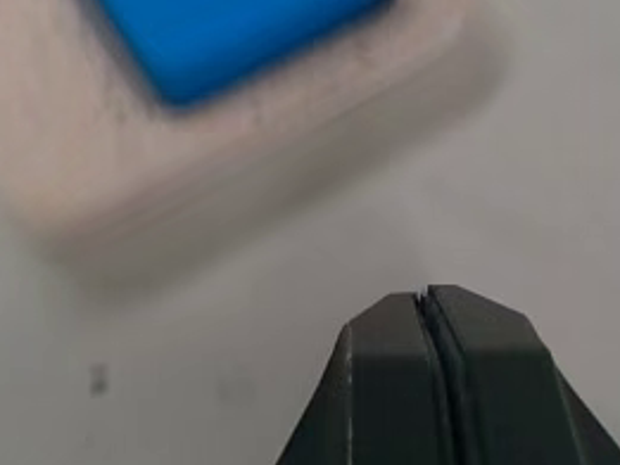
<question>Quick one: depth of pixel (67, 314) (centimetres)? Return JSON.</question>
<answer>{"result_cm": 11.3}</answer>
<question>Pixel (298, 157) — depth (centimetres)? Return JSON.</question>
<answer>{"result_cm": 11.5}</answer>
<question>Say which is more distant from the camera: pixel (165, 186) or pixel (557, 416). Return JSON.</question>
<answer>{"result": "pixel (165, 186)"}</answer>
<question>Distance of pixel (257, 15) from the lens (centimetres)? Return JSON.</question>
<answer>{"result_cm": 10.9}</answer>
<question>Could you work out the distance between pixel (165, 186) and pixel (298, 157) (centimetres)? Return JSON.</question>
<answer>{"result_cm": 1.7}</answer>
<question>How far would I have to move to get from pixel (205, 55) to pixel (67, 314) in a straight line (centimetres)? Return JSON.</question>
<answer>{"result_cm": 3.5}</answer>
